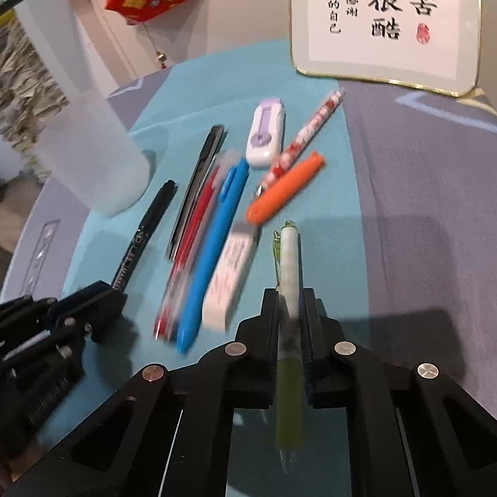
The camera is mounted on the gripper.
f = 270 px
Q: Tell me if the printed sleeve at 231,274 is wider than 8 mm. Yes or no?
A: Yes
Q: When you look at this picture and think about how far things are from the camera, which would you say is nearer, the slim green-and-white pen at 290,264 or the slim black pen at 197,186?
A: The slim green-and-white pen
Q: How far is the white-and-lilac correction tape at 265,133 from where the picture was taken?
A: 19.2 cm
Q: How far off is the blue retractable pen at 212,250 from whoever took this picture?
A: 16.0 cm
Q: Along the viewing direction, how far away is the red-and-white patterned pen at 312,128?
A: 19.9 cm
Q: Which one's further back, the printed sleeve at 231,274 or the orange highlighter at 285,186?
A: The orange highlighter
